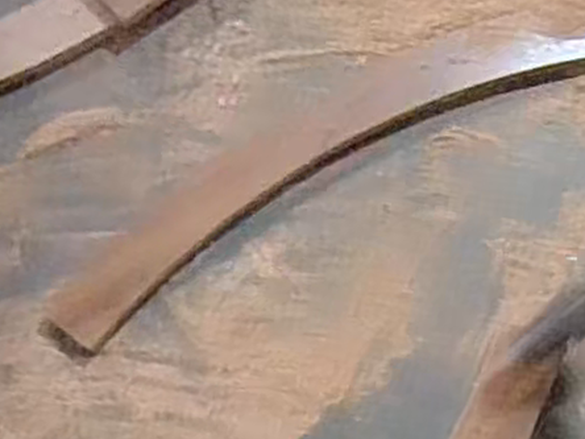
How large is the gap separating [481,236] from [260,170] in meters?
0.157

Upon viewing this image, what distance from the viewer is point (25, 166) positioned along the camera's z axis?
62.3cm

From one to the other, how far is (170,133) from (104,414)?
7.64 inches

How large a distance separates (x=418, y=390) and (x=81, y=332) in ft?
0.720

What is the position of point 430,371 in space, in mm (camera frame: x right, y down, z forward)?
(88, 97, 560)

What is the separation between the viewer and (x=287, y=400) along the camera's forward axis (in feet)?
1.836

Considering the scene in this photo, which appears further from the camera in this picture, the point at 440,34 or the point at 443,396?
the point at 440,34

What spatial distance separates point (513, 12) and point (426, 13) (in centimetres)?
6.2

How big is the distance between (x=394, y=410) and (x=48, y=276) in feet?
0.801

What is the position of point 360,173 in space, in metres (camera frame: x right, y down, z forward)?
(0.047, -0.031, 0.606)

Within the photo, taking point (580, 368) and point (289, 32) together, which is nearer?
point (580, 368)

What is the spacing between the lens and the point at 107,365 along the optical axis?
22.56 inches

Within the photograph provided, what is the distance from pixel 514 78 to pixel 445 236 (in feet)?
0.416

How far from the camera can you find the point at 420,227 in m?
0.591

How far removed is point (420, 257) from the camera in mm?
584

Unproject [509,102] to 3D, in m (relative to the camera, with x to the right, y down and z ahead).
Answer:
(0.153, -0.083, 0.618)

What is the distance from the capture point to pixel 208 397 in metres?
0.563

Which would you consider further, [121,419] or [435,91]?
[435,91]

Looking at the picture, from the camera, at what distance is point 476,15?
63.6 cm

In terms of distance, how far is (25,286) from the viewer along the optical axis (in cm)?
59.7

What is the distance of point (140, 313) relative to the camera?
1.910ft
